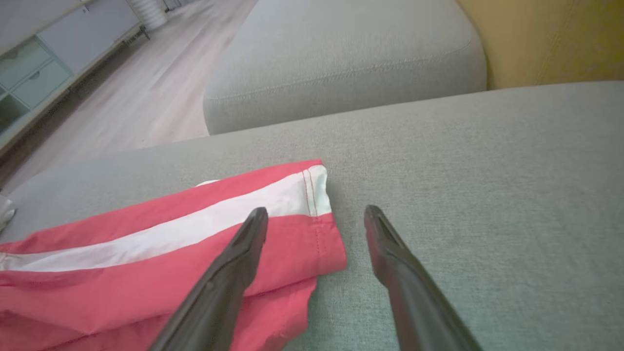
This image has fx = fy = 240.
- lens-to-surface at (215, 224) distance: 18.5 cm.
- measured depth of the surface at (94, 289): 17.0 cm.
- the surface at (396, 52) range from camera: 39.7 cm.
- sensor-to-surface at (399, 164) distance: 21.6 cm.
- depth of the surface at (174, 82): 151.7 cm.
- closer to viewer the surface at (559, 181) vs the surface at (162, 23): The surface at (559, 181).
